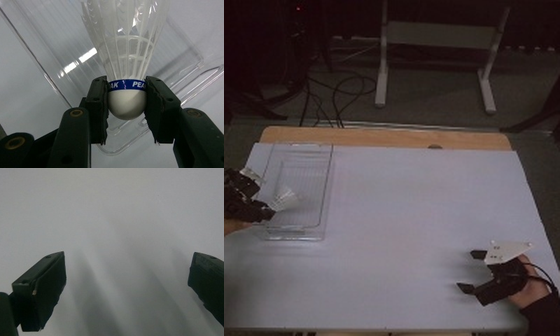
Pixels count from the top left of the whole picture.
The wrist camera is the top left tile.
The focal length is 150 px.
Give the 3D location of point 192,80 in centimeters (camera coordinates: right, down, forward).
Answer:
(10.1, -0.5, 19.0)

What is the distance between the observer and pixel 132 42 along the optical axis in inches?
3.35

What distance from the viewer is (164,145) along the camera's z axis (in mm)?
181

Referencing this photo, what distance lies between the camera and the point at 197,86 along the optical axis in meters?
0.189

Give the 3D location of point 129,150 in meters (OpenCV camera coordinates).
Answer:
(0.021, 0.079, 0.180)

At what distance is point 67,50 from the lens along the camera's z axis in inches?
7.66

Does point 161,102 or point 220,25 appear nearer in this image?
point 161,102

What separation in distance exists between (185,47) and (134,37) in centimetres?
14.0

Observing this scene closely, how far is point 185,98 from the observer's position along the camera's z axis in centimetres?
18.7

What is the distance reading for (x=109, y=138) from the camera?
0.597 ft

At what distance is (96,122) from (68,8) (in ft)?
0.592

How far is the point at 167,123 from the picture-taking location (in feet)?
0.246

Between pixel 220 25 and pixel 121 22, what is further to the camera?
pixel 220 25

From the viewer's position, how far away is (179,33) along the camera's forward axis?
197 mm

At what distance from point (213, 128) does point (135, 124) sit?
0.127 meters

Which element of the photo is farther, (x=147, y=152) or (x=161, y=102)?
(x=147, y=152)

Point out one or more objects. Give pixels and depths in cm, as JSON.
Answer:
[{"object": "shuttlecock", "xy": [127, 63], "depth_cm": 8.6}]

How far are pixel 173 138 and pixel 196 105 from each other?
13.0 centimetres
